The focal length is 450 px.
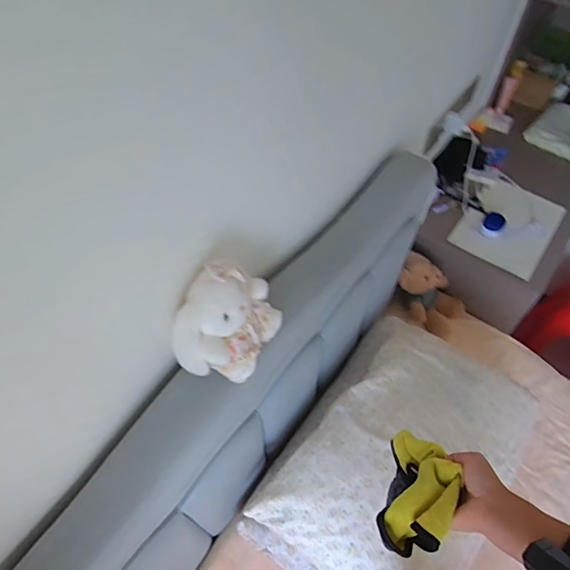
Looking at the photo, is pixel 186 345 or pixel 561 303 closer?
pixel 186 345

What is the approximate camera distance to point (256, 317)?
682 millimetres

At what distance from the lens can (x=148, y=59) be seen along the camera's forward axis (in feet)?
3.46

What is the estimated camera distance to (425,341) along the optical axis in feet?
3.56

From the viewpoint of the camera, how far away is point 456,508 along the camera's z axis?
469 millimetres

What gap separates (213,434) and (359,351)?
0.54 meters

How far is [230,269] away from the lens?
621mm

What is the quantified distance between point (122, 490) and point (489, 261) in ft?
3.55

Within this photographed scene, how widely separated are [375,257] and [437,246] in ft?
1.30

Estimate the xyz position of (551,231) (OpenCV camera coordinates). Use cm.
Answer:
(77.9, -15.0, 128.5)

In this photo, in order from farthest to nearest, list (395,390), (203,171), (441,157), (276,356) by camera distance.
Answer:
(441,157) → (203,171) → (395,390) → (276,356)

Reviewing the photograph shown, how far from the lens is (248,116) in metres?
1.14

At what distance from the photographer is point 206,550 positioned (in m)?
0.99

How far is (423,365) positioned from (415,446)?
0.51m

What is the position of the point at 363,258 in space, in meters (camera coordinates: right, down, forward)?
(0.176, -0.053, 0.989)

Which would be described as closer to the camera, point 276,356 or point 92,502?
point 92,502

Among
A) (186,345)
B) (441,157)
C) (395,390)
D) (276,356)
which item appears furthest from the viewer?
(441,157)

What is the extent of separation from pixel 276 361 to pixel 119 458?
0.33m

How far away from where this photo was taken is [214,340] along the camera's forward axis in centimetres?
62.5

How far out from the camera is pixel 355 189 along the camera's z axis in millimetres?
1022

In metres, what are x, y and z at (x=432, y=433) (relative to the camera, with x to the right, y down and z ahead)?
(0.310, 0.314, 0.890)

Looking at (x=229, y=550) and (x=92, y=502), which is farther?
(x=229, y=550)

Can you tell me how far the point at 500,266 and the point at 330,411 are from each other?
66.2 cm
